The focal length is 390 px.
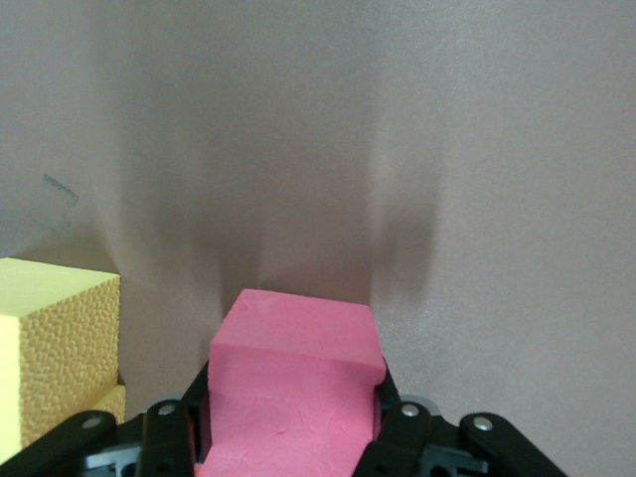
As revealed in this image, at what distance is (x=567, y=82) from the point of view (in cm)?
15.9

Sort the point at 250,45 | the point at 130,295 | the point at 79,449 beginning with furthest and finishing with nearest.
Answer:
the point at 130,295 → the point at 250,45 → the point at 79,449

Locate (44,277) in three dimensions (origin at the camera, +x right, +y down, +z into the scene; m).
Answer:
(-0.127, 0.016, 0.174)

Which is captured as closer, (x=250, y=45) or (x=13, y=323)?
(x=13, y=323)

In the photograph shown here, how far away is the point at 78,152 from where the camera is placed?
0.597 feet

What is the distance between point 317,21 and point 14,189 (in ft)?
0.545

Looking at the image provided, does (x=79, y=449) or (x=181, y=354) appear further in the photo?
(x=181, y=354)

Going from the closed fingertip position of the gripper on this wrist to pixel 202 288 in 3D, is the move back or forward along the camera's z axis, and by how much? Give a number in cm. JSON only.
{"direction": "forward", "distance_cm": 2.4}

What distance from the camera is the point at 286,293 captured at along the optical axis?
7.27 inches

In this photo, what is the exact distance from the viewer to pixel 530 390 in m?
0.182

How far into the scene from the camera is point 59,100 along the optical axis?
0.178 metres

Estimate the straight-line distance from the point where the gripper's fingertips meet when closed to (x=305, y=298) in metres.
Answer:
0.038

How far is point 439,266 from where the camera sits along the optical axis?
0.176 metres

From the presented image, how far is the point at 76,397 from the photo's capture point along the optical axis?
0.170 metres

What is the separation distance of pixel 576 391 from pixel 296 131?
0.584ft

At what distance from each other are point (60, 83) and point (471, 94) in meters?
0.186

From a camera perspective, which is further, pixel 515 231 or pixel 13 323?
pixel 515 231

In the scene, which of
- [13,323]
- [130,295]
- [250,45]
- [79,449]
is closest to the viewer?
[79,449]

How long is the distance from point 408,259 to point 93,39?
17.4cm

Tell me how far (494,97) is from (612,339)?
0.401 ft

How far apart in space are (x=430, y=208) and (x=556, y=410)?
115 mm

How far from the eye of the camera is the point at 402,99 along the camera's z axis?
16.5 cm

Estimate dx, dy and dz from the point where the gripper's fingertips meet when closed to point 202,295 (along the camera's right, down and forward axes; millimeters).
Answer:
(-48, -36, 25)

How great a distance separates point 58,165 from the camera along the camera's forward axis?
0.603 ft

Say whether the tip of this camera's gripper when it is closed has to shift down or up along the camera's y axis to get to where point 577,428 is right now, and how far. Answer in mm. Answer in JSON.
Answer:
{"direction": "down", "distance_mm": 27}

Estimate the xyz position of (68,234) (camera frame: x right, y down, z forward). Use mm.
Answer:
(-126, -4, 190)

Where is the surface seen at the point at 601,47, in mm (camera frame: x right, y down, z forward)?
(114, -79, 155)
